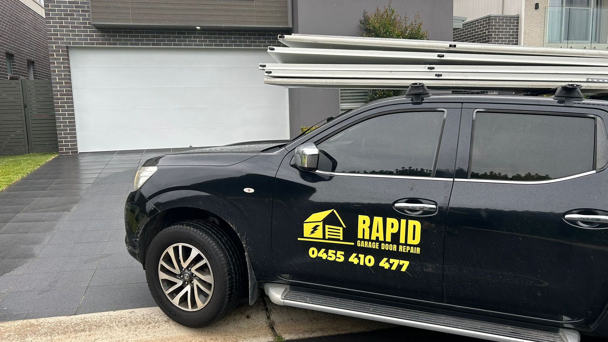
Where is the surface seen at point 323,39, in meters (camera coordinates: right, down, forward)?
(0.18, -1.21, 4.31)

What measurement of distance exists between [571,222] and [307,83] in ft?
7.12

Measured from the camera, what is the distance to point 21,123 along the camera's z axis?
42.4 ft

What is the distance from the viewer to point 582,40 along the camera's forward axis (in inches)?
596

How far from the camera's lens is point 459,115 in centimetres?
311

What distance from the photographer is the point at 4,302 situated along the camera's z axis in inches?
164

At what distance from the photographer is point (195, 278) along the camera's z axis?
140 inches

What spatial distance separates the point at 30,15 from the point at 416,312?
1987 cm

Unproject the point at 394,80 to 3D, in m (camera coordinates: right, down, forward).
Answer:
(0.71, -0.71, 3.71)

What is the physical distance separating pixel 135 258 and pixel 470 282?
260 cm

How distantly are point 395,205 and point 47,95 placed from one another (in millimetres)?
12820

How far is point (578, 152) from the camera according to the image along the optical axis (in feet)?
9.39

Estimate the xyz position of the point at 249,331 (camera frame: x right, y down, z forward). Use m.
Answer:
(-0.43, 1.27, 3.72)

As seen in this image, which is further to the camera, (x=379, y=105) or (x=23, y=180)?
(x=23, y=180)

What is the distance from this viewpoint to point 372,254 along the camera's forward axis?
312 centimetres

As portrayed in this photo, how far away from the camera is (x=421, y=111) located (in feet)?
10.5

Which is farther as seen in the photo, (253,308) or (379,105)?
(253,308)

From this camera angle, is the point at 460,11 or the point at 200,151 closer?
the point at 200,151

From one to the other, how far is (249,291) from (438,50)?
2.62 metres

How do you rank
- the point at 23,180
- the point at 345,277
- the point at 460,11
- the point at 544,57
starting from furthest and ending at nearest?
the point at 460,11, the point at 23,180, the point at 544,57, the point at 345,277

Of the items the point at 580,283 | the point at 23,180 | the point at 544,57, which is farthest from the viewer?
the point at 23,180

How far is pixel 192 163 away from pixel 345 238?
1.31 metres

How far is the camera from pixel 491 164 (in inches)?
118
